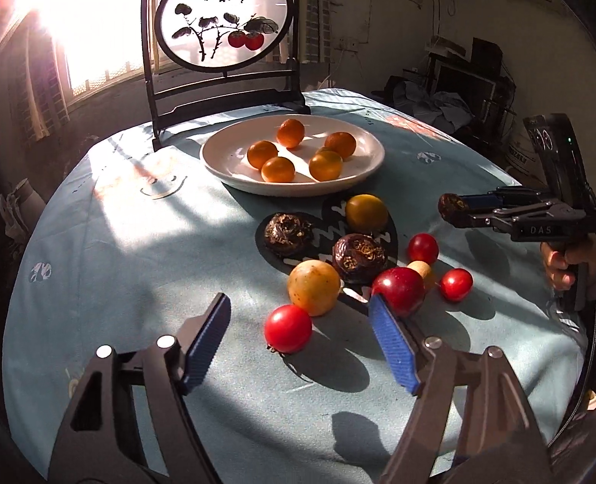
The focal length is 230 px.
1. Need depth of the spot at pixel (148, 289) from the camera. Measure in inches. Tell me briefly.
Measured from the camera, the spot at pixel (148, 289) is 6.7 inches away.
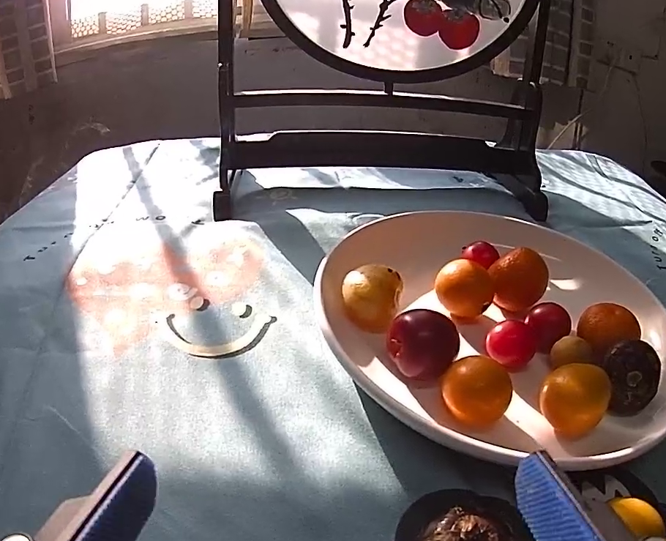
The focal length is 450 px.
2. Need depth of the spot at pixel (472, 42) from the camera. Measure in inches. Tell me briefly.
Measured from the camera, the spot at pixel (472, 42) is 16.6 inches away.
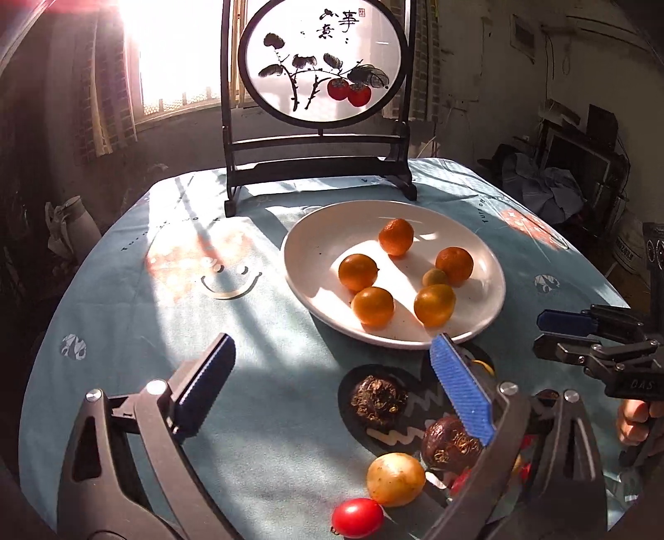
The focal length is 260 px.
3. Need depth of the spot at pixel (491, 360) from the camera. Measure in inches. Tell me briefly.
Measured from the camera, the spot at pixel (491, 360) is 7.8 inches away.
